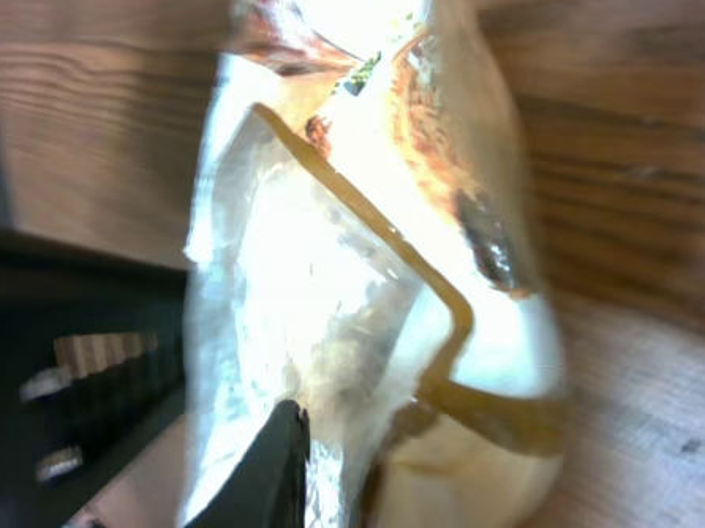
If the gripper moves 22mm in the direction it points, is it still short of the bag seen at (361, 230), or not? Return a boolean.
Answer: True
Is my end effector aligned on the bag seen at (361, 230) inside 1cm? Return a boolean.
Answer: False
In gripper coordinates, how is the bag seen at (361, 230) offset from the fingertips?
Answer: 1mm right, 24mm up, 37mm forward
